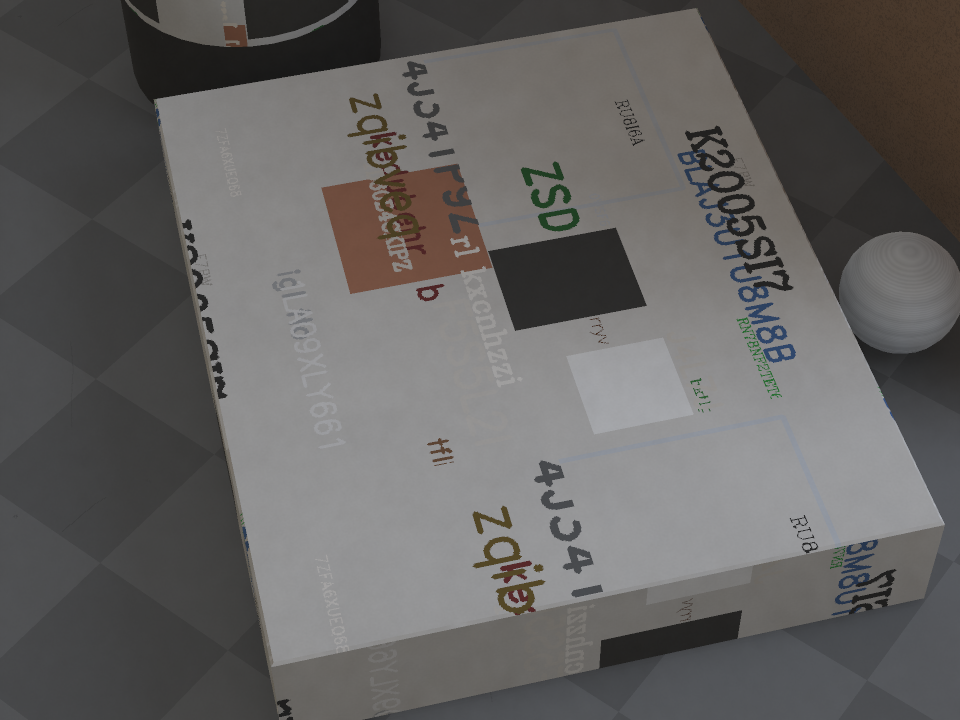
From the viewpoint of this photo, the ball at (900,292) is 0.60 metres away.
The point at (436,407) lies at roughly 0.57 metres from the camera.
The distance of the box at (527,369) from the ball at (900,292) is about 0.12 metres.
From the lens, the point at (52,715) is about 0.55 metres away.
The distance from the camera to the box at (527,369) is 0.58 metres.
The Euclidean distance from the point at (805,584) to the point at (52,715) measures 0.21 metres.
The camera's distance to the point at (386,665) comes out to 0.53 metres.
